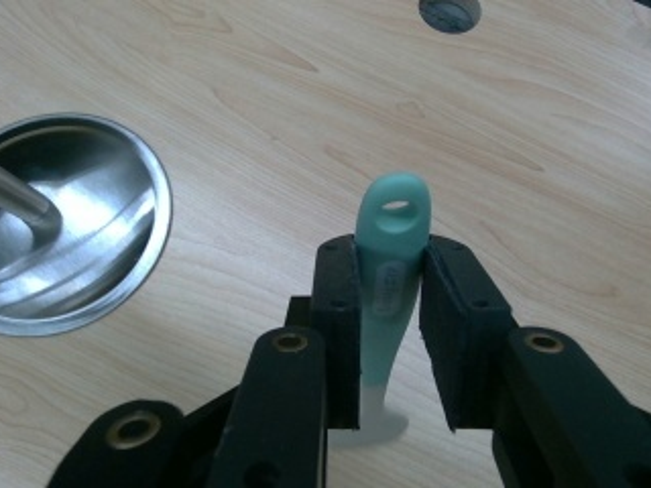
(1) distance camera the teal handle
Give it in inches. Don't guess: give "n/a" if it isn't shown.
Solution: 4.0 in
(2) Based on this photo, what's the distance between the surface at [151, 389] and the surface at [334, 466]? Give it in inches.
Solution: 4.4 in
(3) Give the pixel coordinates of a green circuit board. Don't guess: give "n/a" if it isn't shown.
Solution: n/a
